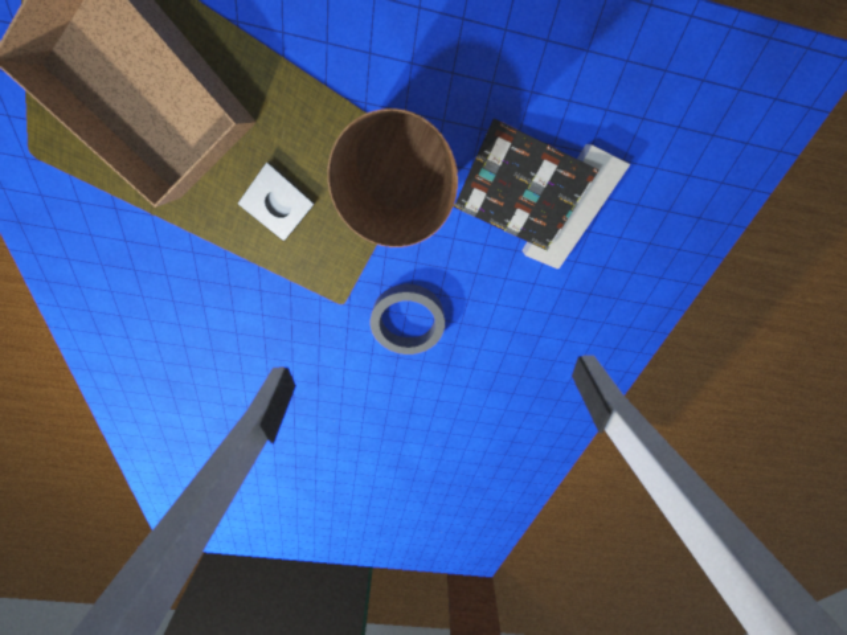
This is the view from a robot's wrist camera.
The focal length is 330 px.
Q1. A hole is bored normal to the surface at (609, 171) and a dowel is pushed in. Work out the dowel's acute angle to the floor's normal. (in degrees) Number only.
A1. 0

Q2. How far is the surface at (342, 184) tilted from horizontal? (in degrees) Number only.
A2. 89

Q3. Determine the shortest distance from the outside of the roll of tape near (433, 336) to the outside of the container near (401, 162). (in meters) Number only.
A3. 0.096

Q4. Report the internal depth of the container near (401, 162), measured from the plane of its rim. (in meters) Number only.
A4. 0.108

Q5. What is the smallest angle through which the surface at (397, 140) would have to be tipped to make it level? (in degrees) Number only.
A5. 0

